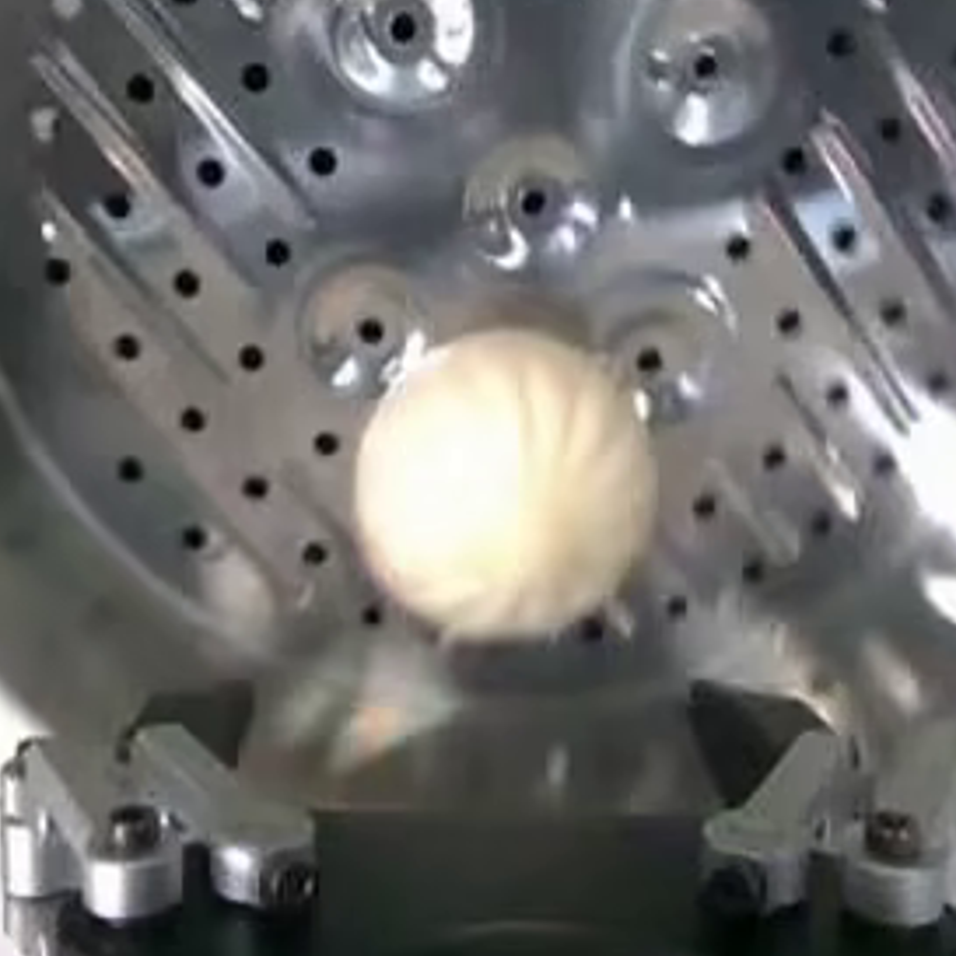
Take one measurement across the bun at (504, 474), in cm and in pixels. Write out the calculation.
True size ≈ 7.6 cm
Edges: (504, 330), (504, 639)
Size in pixels = 639 - 330 = 309 px
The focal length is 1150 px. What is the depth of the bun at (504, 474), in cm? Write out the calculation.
Distance from the camera = focal length · true size / size in pixels = 1150 · 7.6 / 309 = 28.3 cm
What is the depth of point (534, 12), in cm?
27.9
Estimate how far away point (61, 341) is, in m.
0.29
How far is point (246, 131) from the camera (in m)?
0.28
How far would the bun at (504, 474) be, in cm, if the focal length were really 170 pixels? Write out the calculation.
Distance from the camera = focal length · true size / size in pixels = 170 · 7.6 / 309 = 4.2 cm
